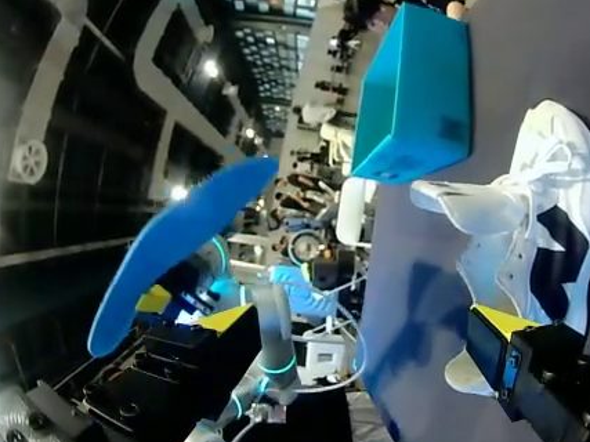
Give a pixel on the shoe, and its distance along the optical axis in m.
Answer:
[534,212], 0.162 m

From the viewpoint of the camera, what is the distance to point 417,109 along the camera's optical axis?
0.401 meters

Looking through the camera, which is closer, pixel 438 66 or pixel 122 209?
pixel 438 66

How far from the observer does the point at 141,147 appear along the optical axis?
522.9cm

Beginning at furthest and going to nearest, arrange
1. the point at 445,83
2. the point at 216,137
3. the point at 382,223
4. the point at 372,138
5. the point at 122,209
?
the point at 216,137 → the point at 122,209 → the point at 382,223 → the point at 372,138 → the point at 445,83

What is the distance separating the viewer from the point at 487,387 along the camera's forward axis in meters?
0.169

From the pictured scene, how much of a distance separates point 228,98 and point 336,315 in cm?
617.9

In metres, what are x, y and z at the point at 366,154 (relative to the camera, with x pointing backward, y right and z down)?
(-0.766, 0.194, -0.185)

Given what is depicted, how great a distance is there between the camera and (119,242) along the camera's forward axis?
5.144 m

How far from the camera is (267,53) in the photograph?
6.505 m

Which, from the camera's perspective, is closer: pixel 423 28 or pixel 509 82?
pixel 509 82

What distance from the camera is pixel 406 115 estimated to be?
401 millimetres

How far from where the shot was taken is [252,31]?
6.100m

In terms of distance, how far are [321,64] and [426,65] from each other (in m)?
6.639

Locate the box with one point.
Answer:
[420, 93]

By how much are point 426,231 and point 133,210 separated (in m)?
6.144

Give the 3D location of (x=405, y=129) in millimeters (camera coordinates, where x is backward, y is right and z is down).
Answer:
(-401, 164, -140)

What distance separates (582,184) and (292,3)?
705.7 centimetres

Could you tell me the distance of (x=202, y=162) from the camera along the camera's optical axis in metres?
7.037

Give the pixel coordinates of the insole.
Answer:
(180, 245)
